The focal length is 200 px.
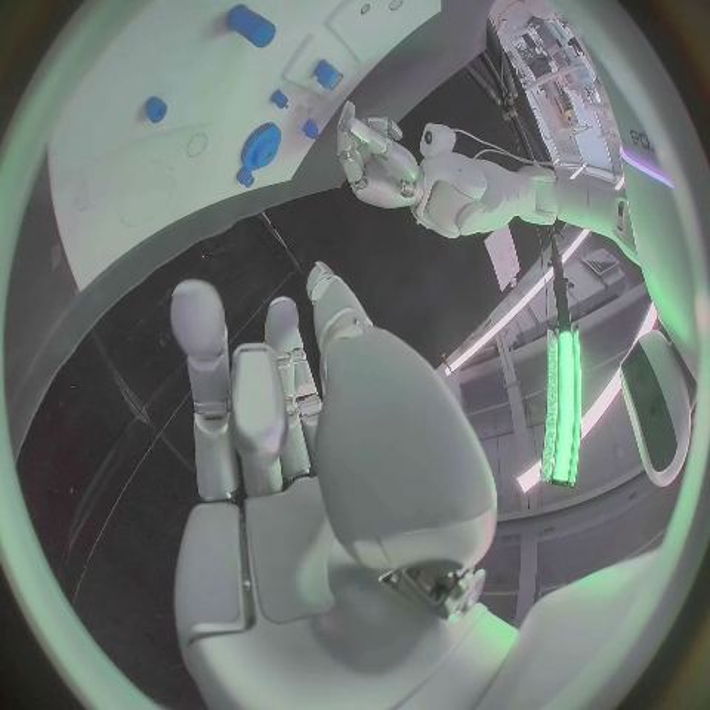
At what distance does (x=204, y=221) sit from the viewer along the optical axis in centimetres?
22.8

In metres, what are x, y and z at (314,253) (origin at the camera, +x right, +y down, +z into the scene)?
(-0.175, -0.404, 0.950)

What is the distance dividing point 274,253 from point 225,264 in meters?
0.24

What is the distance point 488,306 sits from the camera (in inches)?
42.04

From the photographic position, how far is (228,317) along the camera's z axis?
2.280ft

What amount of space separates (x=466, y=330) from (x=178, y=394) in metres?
1.47

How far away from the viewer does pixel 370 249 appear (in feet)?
3.15

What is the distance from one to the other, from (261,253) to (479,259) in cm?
118.6

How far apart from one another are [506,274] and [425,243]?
0.60 metres

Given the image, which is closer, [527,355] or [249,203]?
[249,203]

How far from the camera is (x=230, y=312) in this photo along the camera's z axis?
0.70 metres

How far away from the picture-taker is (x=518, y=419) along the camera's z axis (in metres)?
1.71

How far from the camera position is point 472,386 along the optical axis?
9.416ft

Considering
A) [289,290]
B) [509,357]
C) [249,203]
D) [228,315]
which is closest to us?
[249,203]

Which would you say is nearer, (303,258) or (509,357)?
(303,258)

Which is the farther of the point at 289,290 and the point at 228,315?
the point at 289,290

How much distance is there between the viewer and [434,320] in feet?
3.59

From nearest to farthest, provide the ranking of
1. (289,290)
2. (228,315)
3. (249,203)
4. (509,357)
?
(249,203)
(228,315)
(289,290)
(509,357)

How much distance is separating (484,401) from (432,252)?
2496mm

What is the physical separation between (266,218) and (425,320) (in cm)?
96.0

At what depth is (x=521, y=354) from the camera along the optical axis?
2361mm

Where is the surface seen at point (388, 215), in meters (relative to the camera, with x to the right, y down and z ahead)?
(0.197, -0.559, 0.904)

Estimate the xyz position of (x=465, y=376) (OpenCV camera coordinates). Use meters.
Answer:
(1.971, 0.307, 3.056)
